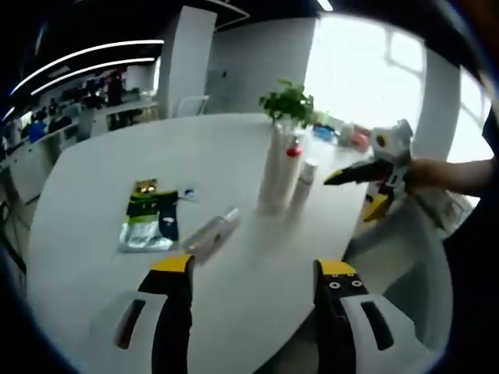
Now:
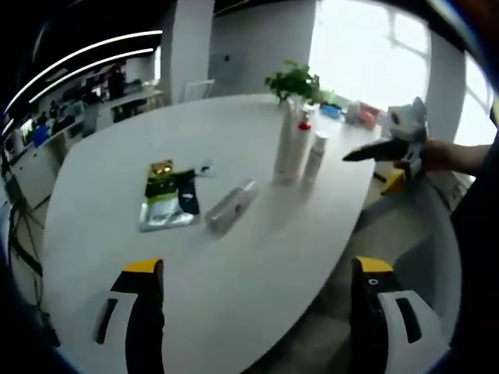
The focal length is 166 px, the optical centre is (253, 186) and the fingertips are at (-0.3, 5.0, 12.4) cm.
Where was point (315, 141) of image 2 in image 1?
[303, 169]
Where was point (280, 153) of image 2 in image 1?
[266, 181]
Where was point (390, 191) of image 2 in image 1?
[374, 217]
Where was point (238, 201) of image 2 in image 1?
[218, 230]
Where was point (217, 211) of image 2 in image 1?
[195, 241]
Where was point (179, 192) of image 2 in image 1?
[160, 214]
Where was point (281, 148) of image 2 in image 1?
[268, 175]
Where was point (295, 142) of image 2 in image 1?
[283, 170]
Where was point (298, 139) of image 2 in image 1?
[285, 166]
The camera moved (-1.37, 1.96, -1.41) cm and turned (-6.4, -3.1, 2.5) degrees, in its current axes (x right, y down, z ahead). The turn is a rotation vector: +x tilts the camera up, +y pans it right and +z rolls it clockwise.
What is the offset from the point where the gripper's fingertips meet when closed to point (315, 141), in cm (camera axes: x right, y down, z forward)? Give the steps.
Same point in image 1: (303, 169)
Lens distortion: small
With the camera's turn undone = (303, 169) rotated by (6.4, 3.1, -2.5) degrees = (313, 147)
Shift in y = 147 - 141 = 6 px, too small to triangulate
Estimated depth: about 31.3 cm
Right of the camera: about 12.6 cm
Down from the camera: about -9.2 cm
Offset = (right, down, depth) - fingertips = (12.6, -9.2, 31.3) - (-0.3, 5.0, 12.4) = (12.9, -14.2, 18.9) cm
Between the fingers? no
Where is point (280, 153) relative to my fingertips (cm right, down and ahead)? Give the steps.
Same point in image 1: (266, 181)
Lens distortion: small
With the camera's turn undone = (266, 181) rotated by (6.4, 3.1, -2.5) degrees = (275, 161)
Shift in y = 161 - 153 = 8 px, too small to triangulate
Estimated depth: about 32.1 cm
Right of the camera = (x - centre x) * depth / focal length = (280 - 253) * 32.1 / 166 = 5.2 cm
Down from the camera = (y - centre y) * depth / focal length = (153 - 186) * 32.1 / 166 = -6.4 cm
Offset = (right, down, depth) - fingertips = (5.2, -6.4, 32.1) - (-0.3, 5.0, 12.4) = (5.5, -11.4, 19.7) cm
Between the fingers? no
